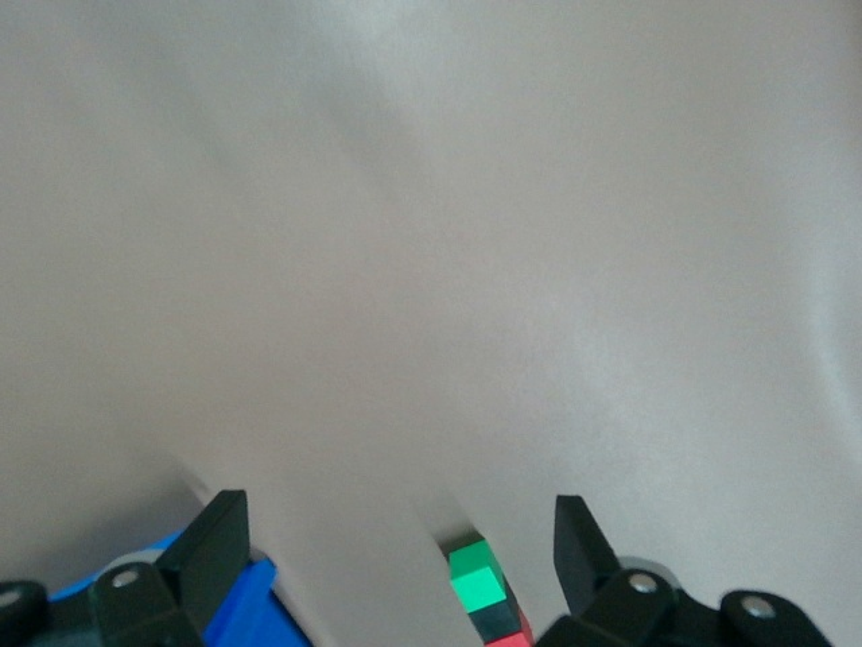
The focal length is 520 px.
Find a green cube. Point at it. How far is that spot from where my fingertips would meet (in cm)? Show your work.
Where the fingertips would meet: pixel (402, 526), depth ≈ 16.4 cm
Green cube: pixel (477, 580), depth ≈ 41.1 cm
Forward = object depth - fingertip depth = 41.1 - 16.4 = 24.7 cm
Right of the fingertips ≈ 4.4 cm
Down from the fingertips ≈ 13.6 cm
Straight-line distance = sqrt(forward^2 + right^2 + down^2) = sqrt(24.7^2 + 4.4^2 + 13.6^2) = 28.5 cm
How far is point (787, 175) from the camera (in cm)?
36.0
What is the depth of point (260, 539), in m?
0.44
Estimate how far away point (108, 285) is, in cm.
38.8
